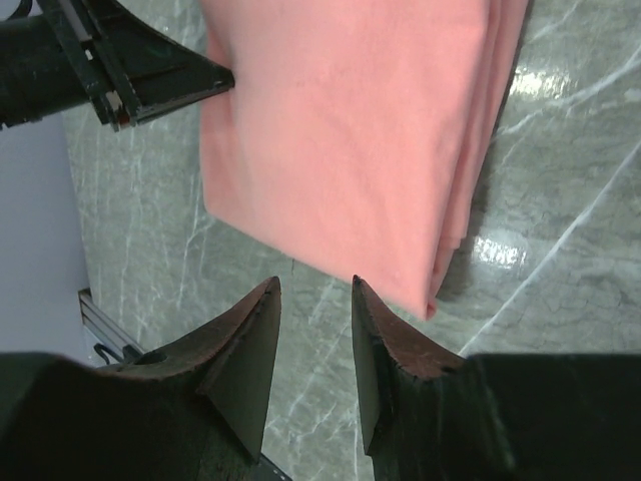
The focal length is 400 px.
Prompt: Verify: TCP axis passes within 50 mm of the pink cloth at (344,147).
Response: Yes.

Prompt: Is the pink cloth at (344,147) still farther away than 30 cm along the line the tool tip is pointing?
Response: No.

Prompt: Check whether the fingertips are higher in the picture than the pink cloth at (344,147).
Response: No.

